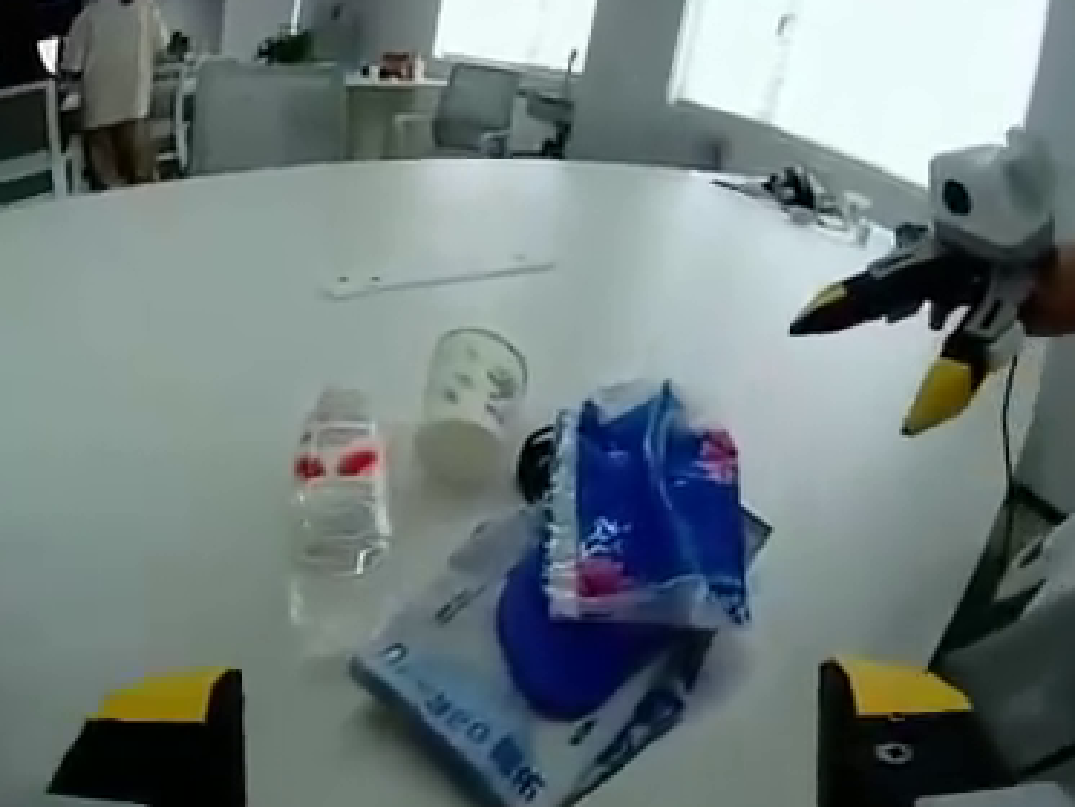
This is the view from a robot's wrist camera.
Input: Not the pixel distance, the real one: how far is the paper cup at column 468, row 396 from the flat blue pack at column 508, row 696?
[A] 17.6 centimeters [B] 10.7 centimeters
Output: A
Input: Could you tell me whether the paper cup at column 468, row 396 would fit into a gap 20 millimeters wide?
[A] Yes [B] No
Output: B
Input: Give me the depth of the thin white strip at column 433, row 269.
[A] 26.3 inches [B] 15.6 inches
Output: A
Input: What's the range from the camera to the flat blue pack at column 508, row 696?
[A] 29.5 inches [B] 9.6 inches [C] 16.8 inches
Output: B
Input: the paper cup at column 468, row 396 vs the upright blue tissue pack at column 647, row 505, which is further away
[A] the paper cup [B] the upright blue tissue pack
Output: A
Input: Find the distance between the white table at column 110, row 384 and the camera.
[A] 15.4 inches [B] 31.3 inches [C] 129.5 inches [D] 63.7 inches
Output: A
